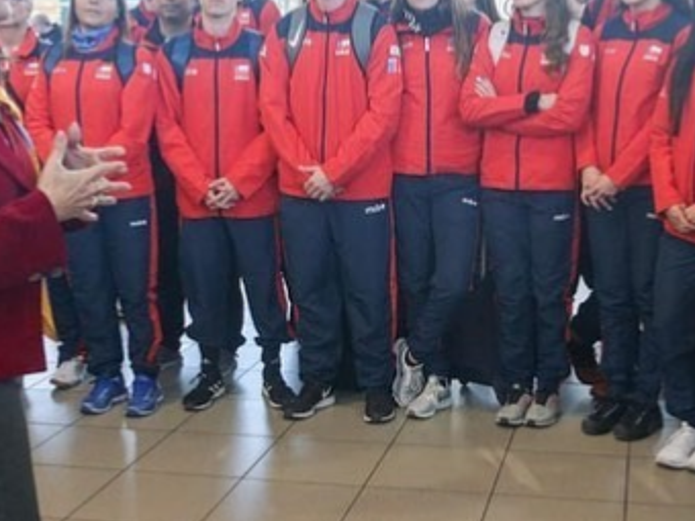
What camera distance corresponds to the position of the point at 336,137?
3845 mm

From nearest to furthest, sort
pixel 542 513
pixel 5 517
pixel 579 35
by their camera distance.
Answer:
1. pixel 5 517
2. pixel 542 513
3. pixel 579 35

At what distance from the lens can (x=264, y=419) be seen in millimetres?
4012

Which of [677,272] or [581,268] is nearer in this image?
[677,272]

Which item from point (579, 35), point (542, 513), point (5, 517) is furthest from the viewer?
point (579, 35)

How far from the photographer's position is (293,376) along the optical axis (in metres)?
4.53

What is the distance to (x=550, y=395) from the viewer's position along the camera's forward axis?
3.89 m

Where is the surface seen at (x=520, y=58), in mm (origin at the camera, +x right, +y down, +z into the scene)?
(610, -709, 3704)

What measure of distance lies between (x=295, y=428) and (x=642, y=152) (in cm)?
159

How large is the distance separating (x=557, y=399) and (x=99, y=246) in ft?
6.10

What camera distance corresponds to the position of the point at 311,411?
404cm

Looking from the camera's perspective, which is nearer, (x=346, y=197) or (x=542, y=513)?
(x=542, y=513)

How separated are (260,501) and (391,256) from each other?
3.78ft

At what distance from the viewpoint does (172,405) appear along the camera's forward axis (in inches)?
166

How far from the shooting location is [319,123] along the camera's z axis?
3.85 metres

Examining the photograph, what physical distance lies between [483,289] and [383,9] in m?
1.14

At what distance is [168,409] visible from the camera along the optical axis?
4167 mm

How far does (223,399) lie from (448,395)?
91cm

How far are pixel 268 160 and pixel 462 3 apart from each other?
3.00 ft

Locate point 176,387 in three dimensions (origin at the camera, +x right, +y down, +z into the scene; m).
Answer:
(-0.71, 0.53, 4.46)

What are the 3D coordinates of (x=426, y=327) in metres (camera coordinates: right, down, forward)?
(0.30, 0.26, 4.00)

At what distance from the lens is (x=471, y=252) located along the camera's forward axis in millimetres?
3912
